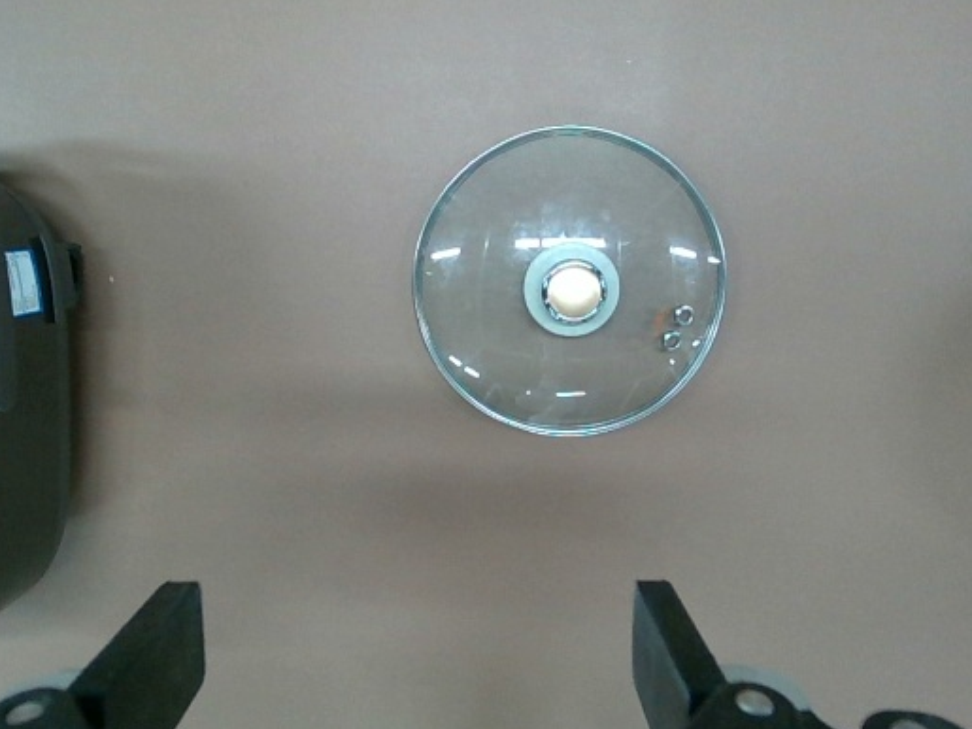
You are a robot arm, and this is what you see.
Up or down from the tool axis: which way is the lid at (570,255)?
Move up.
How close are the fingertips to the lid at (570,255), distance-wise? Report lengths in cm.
About 39.4 centimeters straight-line.
